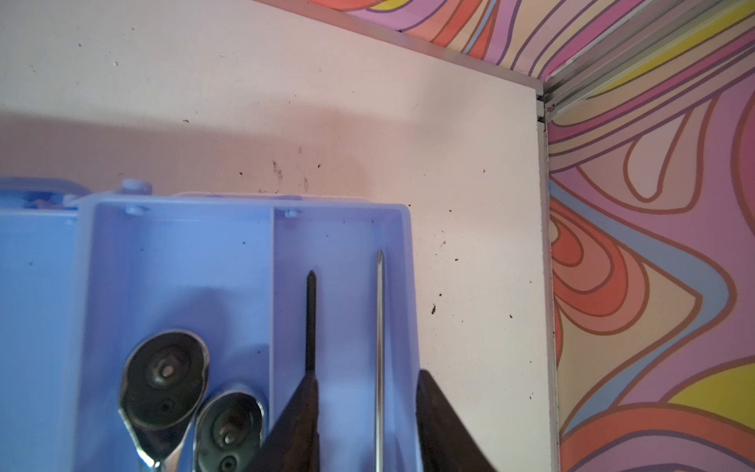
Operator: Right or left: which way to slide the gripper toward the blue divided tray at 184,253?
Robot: left
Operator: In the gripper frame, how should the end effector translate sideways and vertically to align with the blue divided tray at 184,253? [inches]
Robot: left 3.0, up 1.2
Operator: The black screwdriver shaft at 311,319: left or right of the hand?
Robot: left
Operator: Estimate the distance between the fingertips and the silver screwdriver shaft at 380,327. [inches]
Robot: 1.6
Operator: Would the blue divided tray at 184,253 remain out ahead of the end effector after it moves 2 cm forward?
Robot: yes
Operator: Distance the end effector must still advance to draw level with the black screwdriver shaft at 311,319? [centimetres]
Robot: 3.3
